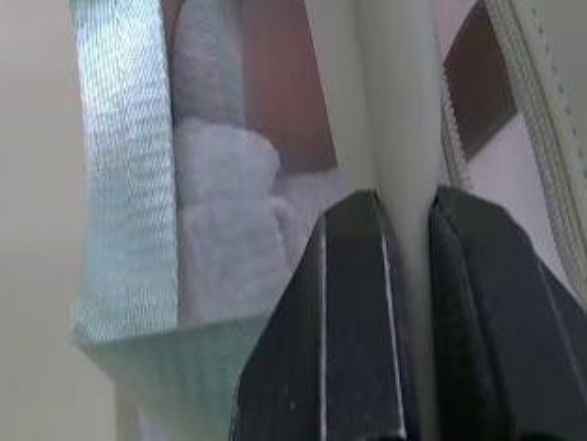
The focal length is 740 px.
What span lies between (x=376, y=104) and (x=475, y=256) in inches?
0.96

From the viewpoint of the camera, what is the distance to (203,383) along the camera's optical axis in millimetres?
105

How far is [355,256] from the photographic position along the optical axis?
7.4 cm

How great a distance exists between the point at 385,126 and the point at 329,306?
1.09 inches

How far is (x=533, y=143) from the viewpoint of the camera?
10.6 cm

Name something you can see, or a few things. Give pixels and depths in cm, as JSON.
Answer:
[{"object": "pouch", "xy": [578, 77], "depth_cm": 10.5}]

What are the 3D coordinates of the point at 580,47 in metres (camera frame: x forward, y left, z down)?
(0.105, -0.042, -0.025)

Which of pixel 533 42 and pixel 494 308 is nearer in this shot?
pixel 494 308

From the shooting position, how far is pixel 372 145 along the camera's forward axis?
3.47 inches

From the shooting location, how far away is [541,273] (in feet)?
0.233

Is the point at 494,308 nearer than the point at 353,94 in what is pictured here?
Yes

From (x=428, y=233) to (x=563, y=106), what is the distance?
3.7 cm

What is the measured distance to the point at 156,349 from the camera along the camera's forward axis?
0.104 m

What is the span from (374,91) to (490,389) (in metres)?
0.040

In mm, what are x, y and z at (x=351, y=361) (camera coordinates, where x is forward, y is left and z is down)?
(64, -5, 12)

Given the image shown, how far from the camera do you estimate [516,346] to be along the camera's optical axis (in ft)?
0.209

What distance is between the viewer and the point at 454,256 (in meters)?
0.074
